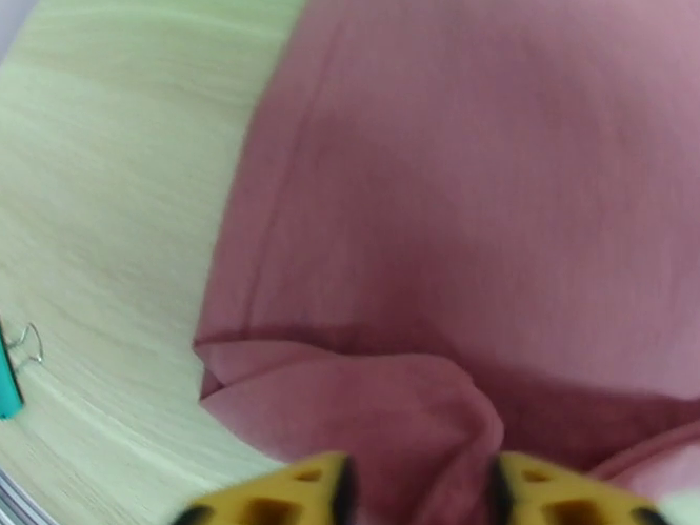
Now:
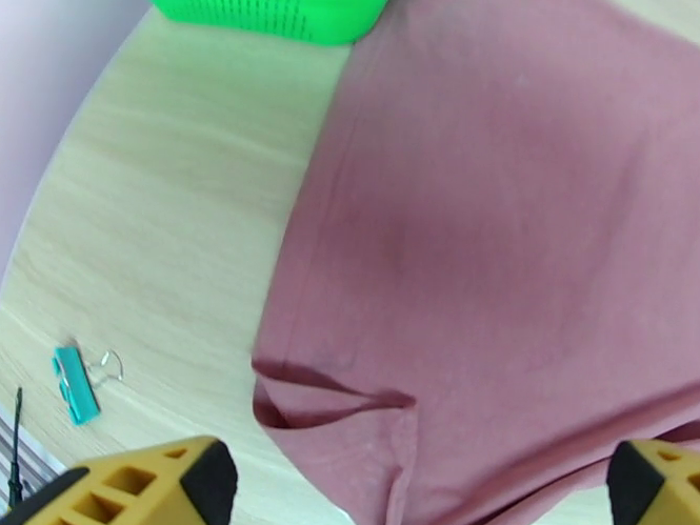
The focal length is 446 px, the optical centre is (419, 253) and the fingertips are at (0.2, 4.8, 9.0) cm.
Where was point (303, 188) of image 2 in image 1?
[281, 71]
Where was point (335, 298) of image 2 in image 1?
[321, 235]
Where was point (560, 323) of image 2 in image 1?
[671, 282]
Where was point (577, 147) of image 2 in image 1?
[677, 36]
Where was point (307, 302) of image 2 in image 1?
[279, 243]
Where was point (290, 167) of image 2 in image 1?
[263, 43]
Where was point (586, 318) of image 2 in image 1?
out of view
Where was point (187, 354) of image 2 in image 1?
[112, 326]
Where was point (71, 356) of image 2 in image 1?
out of view
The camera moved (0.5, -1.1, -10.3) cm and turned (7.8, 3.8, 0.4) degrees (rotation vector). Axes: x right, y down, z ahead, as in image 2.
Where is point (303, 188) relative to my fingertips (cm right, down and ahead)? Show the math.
In image 1: (281, 71)
Lens distortion: too large to triangulate
Depth by eye ≈ 26.8 cm
Right of the camera ≈ -7.2 cm
Down from the camera ≈ -4.0 cm
Offset = (right, down, depth) - fingertips = (-7.2, -4.0, 26.8) - (0.2, 4.8, 9.0) = (-7.4, -8.8, 17.8) cm
Would closing now pinch that exact spot? no
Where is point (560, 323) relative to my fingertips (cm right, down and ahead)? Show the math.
In image 1: (671, 282)
Lens distortion: too large to triangulate
Depth by eye ≈ 26.7 cm
Right of the camera ≈ 8.9 cm
Down from the camera ≈ 4.4 cm
Offset = (right, down, depth) - fingertips = (8.9, 4.4, 26.7) - (0.2, 4.8, 9.0) = (8.7, -0.4, 17.7) cm
Would closing now pinch that exact spot? no
